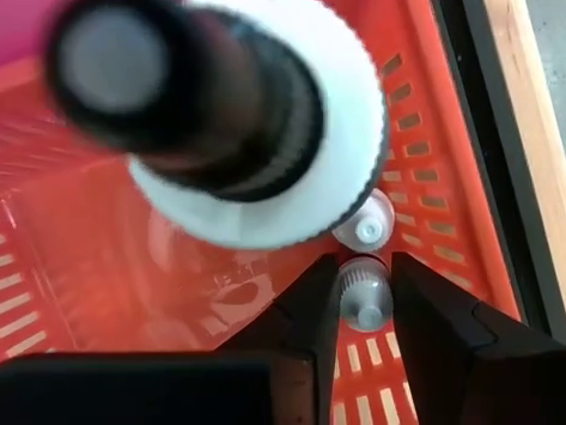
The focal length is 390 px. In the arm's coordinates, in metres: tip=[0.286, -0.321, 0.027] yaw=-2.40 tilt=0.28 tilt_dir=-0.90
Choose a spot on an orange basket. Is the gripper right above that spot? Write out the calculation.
Orange basket: at (83, 277)
Spot straight below the gripper: (371, 274)
Gap right in the image: about -0.099 m
Gap up in the image: about -0.009 m
Image right, in the arm's axes = (cos(yaw), sin(yaw)) = (cos(-2.40), sin(-2.40)) = (-0.737, -0.675)
Image up, in the arm's axes = (-sin(yaw), cos(yaw)) = (0.675, -0.737)
Move = gap right * image right + gap up * image up = -0.099 * (-0.737, -0.675) + (-0.009) * (0.675, -0.737) = (0.067, 0.073) m
New position = tip + move = (0.286, -0.321) + (0.067, 0.073) = (0.353, -0.248) m
Length of the move = sqrt(0.067^2 + 0.073^2) = 0.099 m
Lined up (within 0.02 m)? 0.099 >= 0.02, so no
